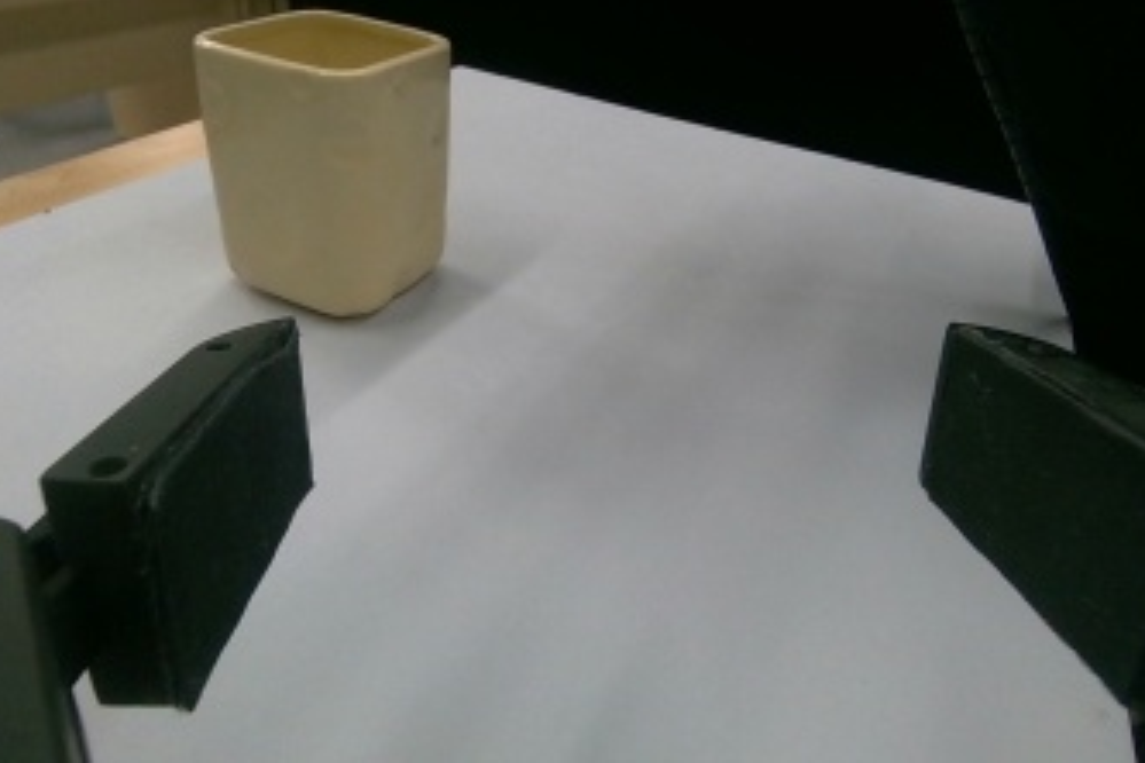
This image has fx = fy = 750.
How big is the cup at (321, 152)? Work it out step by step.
Real size ≈ 13.8 cm
Opposite edges: (321, 12), (321, 311)
Size in pixels = 311 - 12 = 299 px
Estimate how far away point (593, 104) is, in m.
0.62
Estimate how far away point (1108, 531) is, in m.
0.06
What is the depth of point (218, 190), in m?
0.32
